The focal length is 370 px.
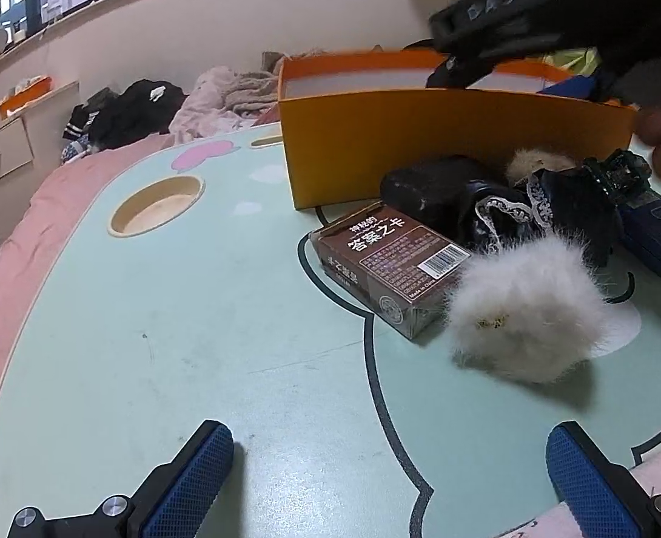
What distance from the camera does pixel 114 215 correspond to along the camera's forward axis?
243 millimetres

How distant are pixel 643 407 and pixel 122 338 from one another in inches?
8.95

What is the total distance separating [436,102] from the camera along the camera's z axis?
0.169 metres

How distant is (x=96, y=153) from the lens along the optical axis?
111.6 cm

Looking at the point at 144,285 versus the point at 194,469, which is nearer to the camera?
the point at 194,469

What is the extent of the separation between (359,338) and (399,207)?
6.1 centimetres

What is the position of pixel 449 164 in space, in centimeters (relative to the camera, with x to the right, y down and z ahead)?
(5.7, -5.3, 17.5)

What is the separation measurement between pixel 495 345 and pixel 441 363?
0.87 inches

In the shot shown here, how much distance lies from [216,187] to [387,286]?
168mm

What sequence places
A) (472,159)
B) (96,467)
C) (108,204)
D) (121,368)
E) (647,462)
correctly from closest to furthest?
(647,462) < (96,467) < (121,368) < (472,159) < (108,204)

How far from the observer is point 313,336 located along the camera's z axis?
5.68 inches

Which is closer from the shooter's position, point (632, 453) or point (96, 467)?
point (632, 453)

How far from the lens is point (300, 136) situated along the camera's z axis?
0.179m

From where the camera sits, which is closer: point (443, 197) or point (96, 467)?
point (96, 467)

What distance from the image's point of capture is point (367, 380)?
0.126 m

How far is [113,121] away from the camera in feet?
3.641

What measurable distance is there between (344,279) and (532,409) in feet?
0.294

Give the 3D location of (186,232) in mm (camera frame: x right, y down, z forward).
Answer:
(-87, -24, 213)

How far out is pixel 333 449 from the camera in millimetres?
108

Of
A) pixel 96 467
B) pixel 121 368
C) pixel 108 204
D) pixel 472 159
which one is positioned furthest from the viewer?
pixel 108 204

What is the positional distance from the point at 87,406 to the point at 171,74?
4.769ft

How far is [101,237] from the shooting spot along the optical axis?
22.9cm

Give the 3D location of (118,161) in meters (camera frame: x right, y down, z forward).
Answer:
(-0.655, -0.346, 0.984)
